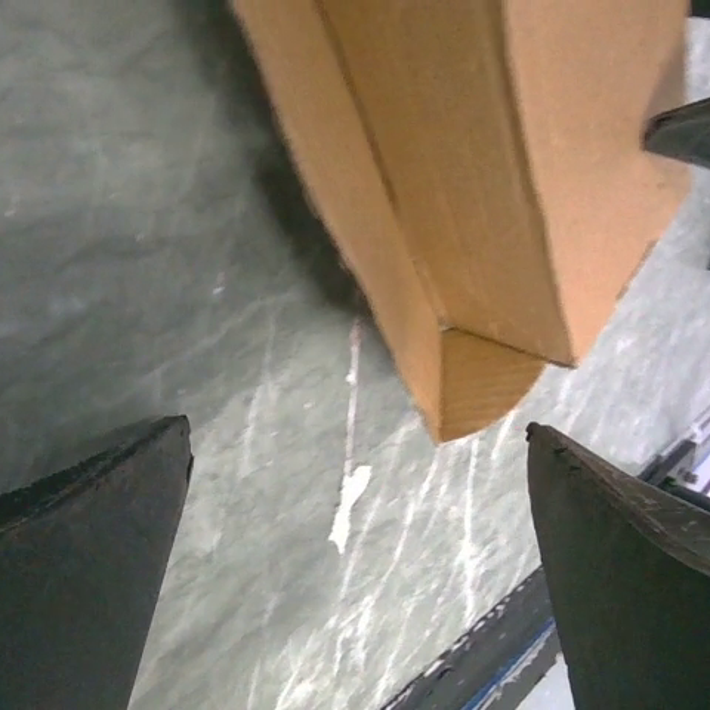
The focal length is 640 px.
Input: What's the fingertip-to-target distance if the target is the paper box at (468, 193)?
Output: 2.6 inches
